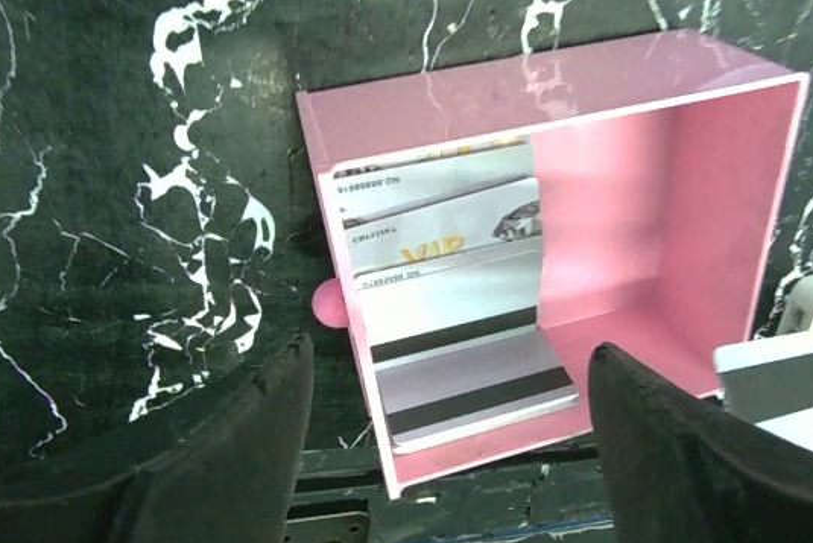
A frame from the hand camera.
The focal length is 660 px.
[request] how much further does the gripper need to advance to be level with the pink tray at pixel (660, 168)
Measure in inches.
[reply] 5.9 inches
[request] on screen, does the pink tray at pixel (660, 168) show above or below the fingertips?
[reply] above
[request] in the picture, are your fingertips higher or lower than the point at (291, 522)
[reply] higher
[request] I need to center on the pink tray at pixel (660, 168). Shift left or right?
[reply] right
